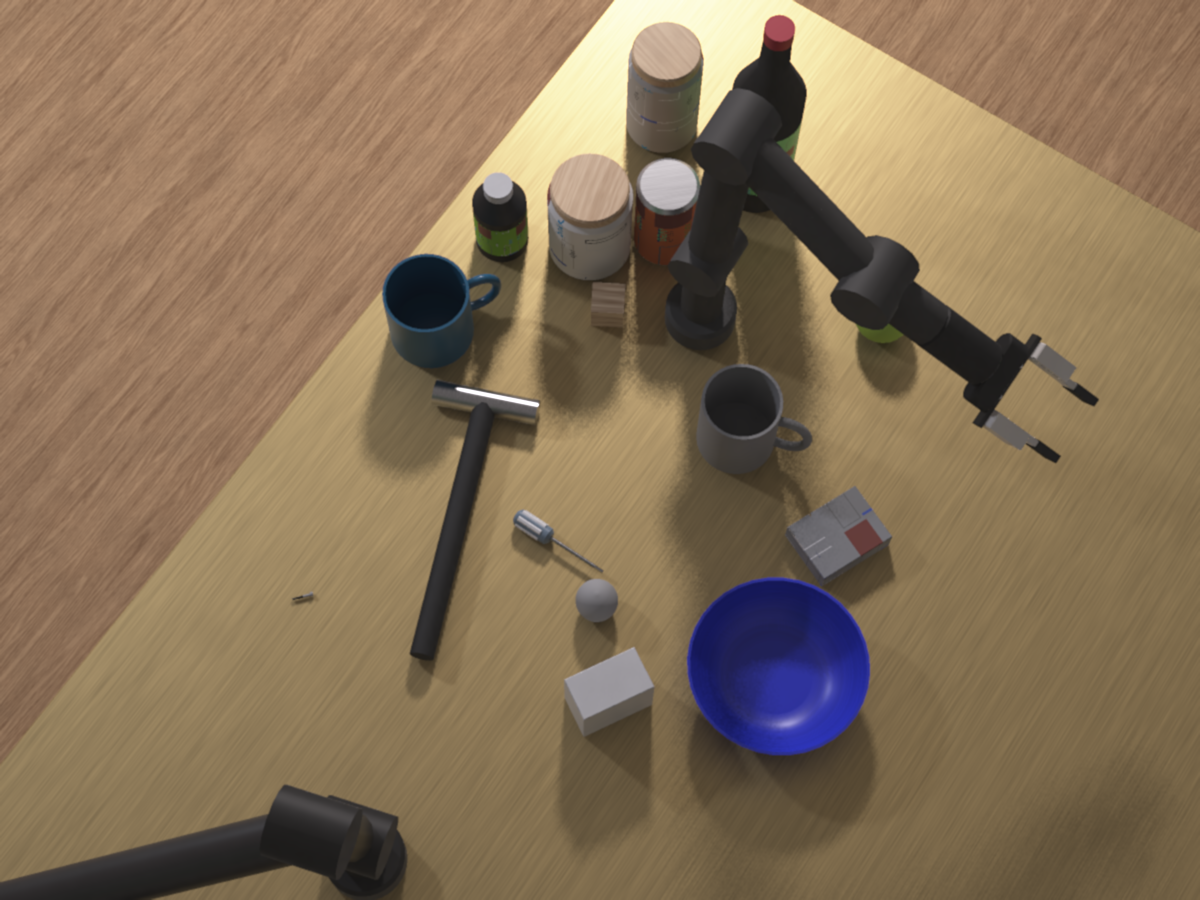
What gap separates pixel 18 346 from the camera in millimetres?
2810

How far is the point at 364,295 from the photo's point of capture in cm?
284.4

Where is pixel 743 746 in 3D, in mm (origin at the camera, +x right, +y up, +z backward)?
(137, -284, -1899)

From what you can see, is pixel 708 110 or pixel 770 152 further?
pixel 708 110

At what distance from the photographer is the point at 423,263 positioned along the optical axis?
80.97 inches

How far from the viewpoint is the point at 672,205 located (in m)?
2.030

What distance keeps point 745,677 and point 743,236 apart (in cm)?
43.7

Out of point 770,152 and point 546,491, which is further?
point 546,491

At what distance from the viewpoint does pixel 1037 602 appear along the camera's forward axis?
2.006 m

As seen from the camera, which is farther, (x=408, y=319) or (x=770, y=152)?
(x=408, y=319)

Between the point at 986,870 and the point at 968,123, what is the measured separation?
825 mm

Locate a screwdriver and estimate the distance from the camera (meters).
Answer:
[544,533], 2.009 meters

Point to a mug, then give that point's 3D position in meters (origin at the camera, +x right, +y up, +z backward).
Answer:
(432, 309), at (-0.179, 0.150, -2.116)

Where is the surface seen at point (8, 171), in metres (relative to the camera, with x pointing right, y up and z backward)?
(-0.868, 0.409, -2.913)

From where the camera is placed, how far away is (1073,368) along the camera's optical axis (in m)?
1.839

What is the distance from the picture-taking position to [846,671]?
6.412 ft

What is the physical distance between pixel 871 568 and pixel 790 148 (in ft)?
1.449

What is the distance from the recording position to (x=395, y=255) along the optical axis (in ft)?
9.407

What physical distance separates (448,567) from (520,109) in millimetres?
1152
